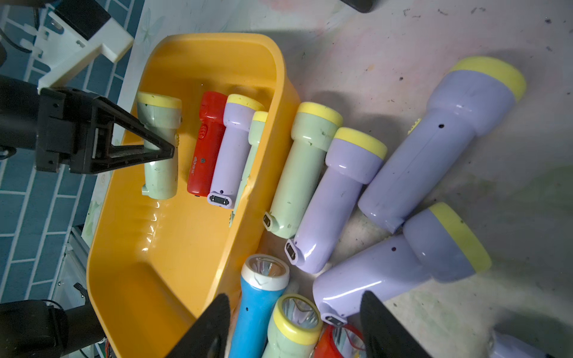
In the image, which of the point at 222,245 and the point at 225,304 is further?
the point at 222,245

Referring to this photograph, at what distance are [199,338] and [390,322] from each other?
6.7 cm

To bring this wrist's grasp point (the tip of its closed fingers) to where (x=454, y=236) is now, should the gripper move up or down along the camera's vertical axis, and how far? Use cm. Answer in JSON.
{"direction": "up", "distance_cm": 2.2}

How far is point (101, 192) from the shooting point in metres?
0.475

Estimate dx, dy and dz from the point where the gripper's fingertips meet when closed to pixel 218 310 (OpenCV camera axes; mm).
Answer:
(-30, -3, -12)

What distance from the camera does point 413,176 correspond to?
0.477 ft

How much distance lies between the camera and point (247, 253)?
20.6cm

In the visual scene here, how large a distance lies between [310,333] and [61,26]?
0.312 meters

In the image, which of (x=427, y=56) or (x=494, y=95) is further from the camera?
(x=427, y=56)

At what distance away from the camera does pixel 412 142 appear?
0.147 metres

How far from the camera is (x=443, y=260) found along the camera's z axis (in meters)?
0.128

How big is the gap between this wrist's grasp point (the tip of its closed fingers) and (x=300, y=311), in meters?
0.104

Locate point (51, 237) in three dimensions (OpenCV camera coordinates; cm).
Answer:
(-59.1, 11.9, 49.9)

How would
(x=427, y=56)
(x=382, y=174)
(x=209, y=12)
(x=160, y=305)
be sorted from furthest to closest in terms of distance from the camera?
(x=209, y=12) > (x=160, y=305) > (x=427, y=56) > (x=382, y=174)

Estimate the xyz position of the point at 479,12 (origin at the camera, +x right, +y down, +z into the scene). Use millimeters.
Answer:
(159, -136, 169)

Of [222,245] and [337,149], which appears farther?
[222,245]

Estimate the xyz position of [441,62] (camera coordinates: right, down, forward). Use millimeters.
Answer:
(134, -101, 177)

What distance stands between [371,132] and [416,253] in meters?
0.110

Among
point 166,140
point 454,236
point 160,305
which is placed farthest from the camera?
point 160,305

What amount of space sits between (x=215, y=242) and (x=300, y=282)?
0.133m

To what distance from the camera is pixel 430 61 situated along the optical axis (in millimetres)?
181

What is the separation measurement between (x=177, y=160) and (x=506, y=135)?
0.321 metres

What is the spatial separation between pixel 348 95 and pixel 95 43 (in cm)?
23.9

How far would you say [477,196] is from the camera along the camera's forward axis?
15.4 cm

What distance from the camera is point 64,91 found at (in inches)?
6.55

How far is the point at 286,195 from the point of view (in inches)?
7.47

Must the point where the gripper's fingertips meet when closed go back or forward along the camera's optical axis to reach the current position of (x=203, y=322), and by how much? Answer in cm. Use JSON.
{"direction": "back", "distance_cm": 2.0}
